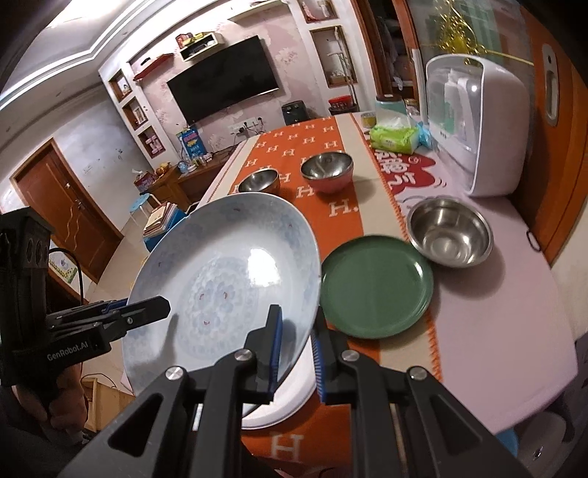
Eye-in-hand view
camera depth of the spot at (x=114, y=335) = 108 millimeters
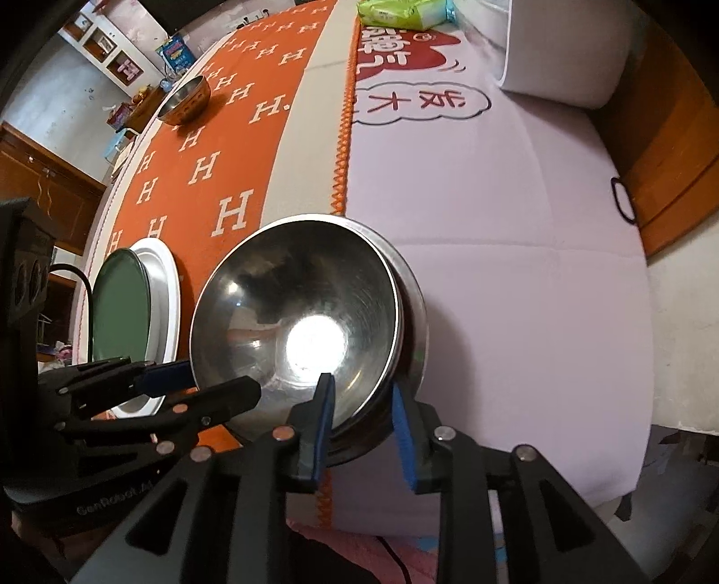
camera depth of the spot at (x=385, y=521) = 161 millimeters
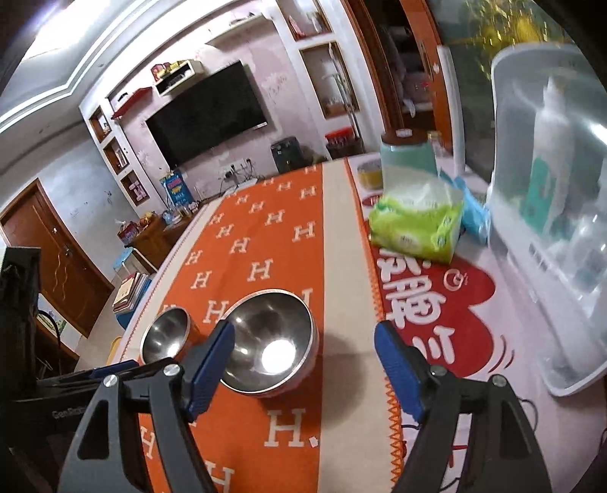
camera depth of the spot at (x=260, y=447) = 189 millimeters
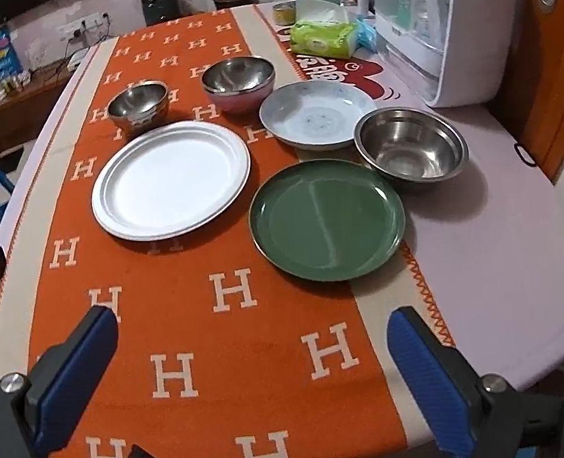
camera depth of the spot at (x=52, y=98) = 1752 millimeters
